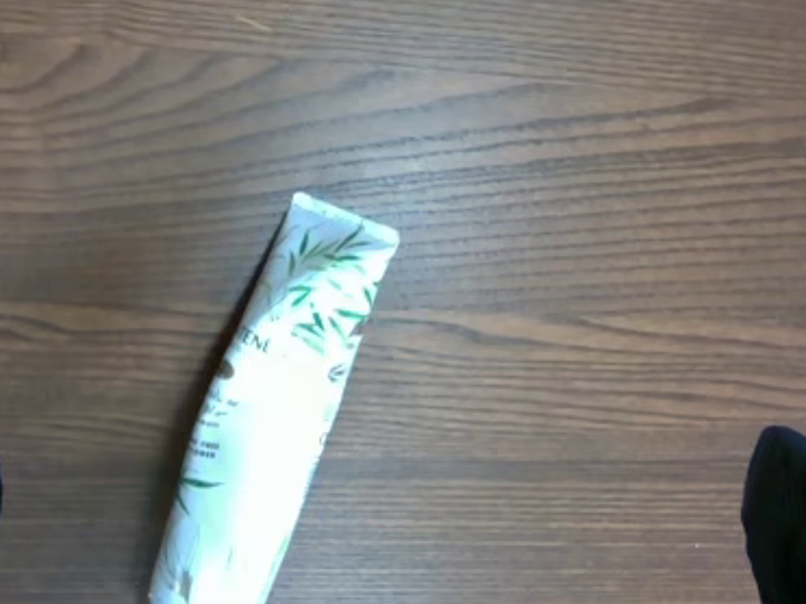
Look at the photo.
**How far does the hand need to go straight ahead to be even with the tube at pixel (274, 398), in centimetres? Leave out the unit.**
16

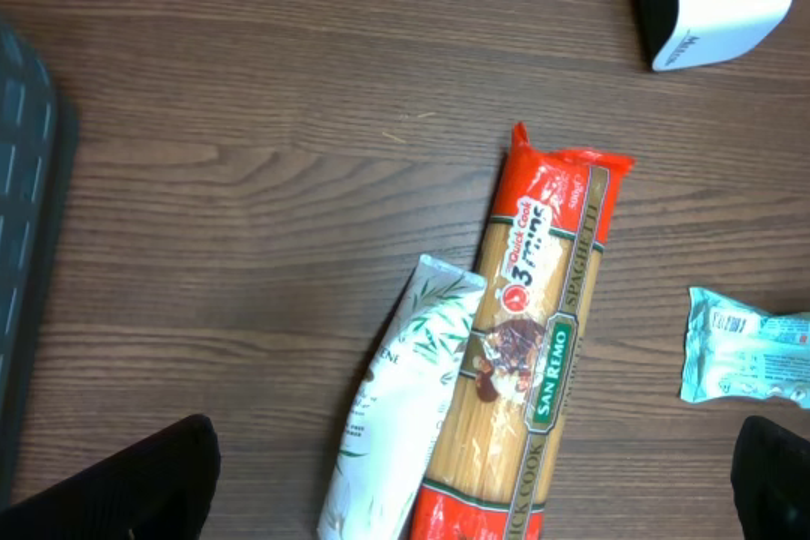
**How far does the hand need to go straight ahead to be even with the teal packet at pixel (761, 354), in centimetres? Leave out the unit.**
22

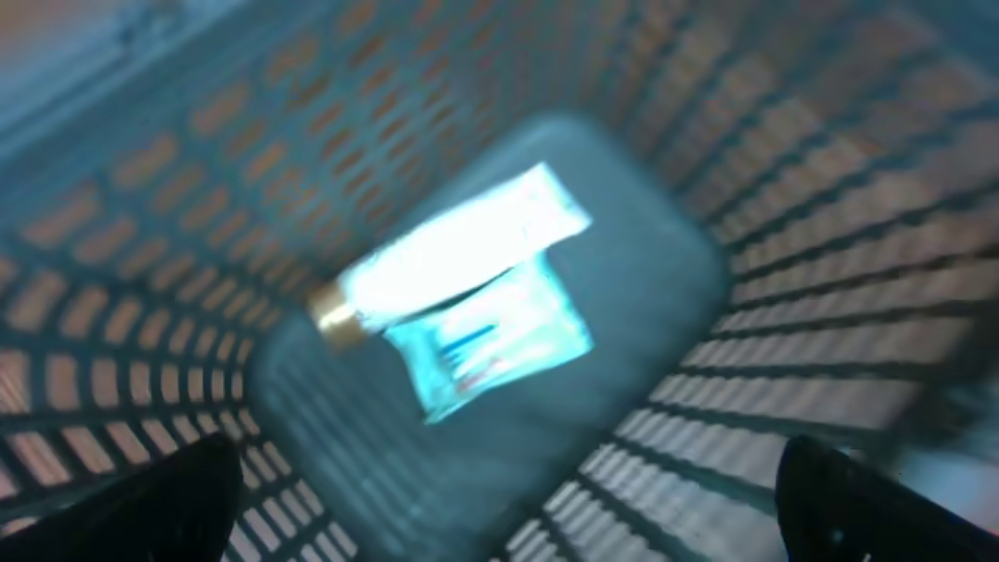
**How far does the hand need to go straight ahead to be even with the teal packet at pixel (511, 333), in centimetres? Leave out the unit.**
25

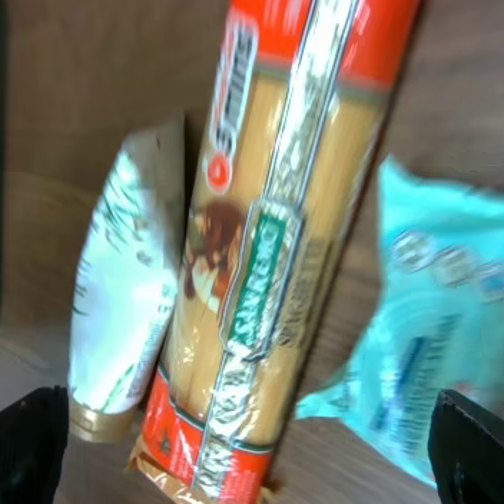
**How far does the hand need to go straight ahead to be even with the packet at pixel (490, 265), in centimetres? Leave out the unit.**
6

